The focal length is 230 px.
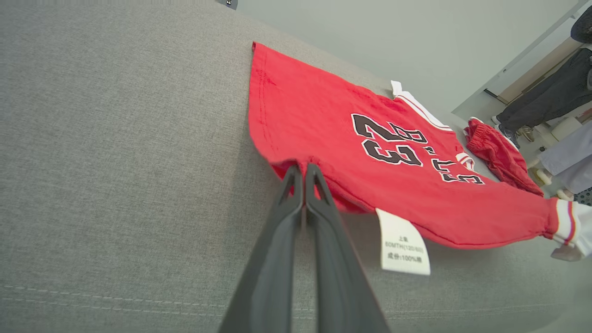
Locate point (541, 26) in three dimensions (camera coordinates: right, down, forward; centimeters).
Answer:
(73.4, -39.9, 63.2)

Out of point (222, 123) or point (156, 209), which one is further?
point (222, 123)

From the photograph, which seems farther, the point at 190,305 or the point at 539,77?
the point at 539,77

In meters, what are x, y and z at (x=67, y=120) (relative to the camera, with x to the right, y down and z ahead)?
(-0.177, -0.030, 0.166)

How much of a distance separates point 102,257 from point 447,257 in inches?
13.35

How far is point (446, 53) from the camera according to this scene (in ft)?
2.404

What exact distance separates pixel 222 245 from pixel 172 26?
0.271 meters

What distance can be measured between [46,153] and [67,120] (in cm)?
3.0

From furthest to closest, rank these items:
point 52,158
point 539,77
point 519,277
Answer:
point 539,77, point 519,277, point 52,158

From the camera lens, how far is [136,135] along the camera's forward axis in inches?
7.14

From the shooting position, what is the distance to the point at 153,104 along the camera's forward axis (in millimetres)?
200

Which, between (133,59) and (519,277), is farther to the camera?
(519,277)

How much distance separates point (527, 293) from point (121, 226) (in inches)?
20.33

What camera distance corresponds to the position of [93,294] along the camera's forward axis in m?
0.140

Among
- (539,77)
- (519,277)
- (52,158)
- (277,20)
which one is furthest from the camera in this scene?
(539,77)

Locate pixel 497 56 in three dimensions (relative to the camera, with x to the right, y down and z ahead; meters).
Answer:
(0.662, -0.339, 0.722)

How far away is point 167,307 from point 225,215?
0.073 m

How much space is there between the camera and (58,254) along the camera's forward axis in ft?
0.446

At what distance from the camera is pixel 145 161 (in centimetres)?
17.6

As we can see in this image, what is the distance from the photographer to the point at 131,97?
195 millimetres

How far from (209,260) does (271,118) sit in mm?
147

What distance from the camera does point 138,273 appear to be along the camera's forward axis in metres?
0.150

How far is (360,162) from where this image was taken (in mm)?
256
